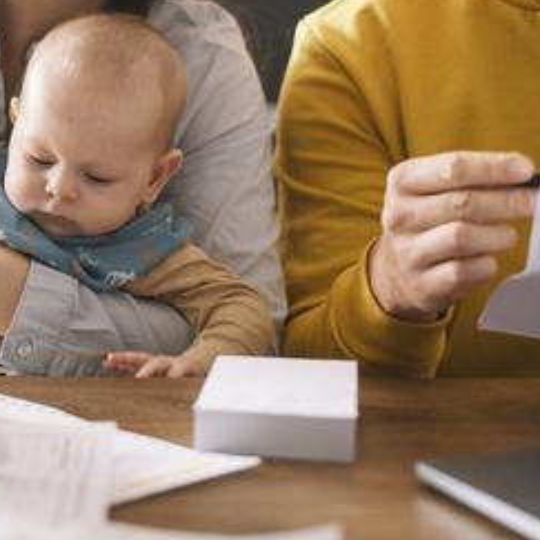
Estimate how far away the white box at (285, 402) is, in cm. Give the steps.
Endpoints: (193, 404), (358, 413)
Actual size ≈ 11.2 cm
Size in pixels = √((358 − 193)² + (413 − 404)²) = 165 px
Focal length ≈ 1400 px
Depth = focal length × actual size / size in pixels = 1400 × 11.2 / 165 = 95.0 cm
